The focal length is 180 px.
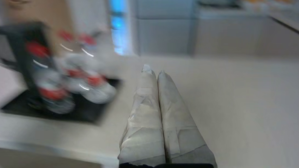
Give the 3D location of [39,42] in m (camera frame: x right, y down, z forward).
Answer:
(-0.333, -0.124, 0.517)

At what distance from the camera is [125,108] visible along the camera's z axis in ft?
1.79

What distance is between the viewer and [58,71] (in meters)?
0.55

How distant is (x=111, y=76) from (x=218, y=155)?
475 mm

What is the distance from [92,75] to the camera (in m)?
0.57

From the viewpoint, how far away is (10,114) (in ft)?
1.70

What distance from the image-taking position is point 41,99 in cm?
54.0

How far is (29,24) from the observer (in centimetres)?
50.0

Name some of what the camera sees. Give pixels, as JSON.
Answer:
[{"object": "tray", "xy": [85, 114]}]

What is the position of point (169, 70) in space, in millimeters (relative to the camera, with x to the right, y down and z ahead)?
(83, -58, 743)

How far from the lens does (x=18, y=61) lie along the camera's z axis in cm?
49.3

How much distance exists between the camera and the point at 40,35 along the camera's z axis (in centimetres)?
51.6
